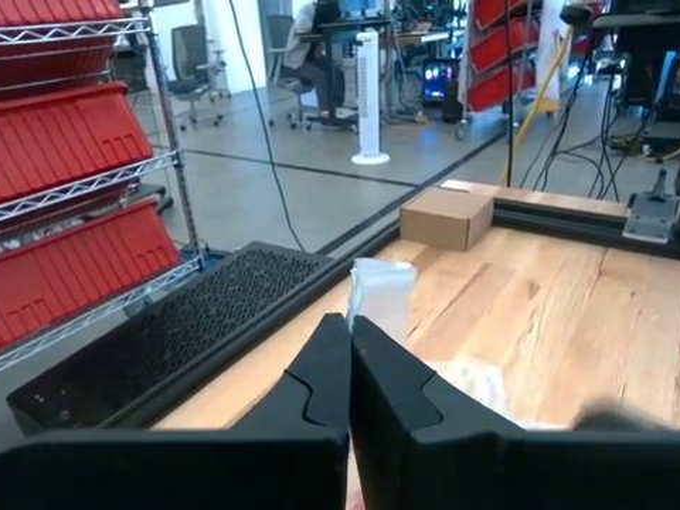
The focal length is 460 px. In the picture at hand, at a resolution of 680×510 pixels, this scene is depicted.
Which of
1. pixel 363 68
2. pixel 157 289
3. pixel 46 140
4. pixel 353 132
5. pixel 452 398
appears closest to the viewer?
pixel 452 398

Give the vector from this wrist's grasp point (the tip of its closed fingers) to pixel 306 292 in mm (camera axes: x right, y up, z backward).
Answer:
(-44, -26, -457)

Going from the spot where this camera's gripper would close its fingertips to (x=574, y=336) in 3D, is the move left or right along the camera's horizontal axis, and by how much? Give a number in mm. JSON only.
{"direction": "right", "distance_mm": 241}

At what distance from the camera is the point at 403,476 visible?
0.063 meters

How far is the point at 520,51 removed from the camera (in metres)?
3.448

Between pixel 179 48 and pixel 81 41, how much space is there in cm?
487.3

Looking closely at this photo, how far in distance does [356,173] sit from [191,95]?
2954 mm

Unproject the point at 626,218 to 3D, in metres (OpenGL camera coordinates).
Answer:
(0.416, 0.052, -0.697)

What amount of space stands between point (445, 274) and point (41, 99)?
3.285ft

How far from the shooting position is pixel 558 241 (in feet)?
2.243

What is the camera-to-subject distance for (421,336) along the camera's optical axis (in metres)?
0.505

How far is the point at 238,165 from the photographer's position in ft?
12.641

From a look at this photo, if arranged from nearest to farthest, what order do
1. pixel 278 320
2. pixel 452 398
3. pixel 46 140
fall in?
pixel 452 398 → pixel 278 320 → pixel 46 140

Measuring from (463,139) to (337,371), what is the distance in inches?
167.98

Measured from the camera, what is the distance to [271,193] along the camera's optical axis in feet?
10.349

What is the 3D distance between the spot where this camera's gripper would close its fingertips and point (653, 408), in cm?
41.0

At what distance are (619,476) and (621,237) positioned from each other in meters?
0.713

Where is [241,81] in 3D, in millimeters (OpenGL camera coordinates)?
(-1206, 2113, -5514)

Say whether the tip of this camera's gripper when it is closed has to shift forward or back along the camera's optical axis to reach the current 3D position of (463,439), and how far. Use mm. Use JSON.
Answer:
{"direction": "back", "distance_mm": 62}

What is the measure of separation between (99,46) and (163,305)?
0.683 meters

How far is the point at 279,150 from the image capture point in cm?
413.8

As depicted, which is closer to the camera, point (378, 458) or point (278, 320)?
point (378, 458)

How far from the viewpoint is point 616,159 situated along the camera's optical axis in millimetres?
3248

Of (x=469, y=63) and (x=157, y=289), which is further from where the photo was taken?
(x=469, y=63)

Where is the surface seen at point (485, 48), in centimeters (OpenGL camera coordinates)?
(108.6, 155.3, -354.6)

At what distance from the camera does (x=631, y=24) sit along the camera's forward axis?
890 millimetres

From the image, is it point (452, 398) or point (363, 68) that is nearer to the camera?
point (452, 398)
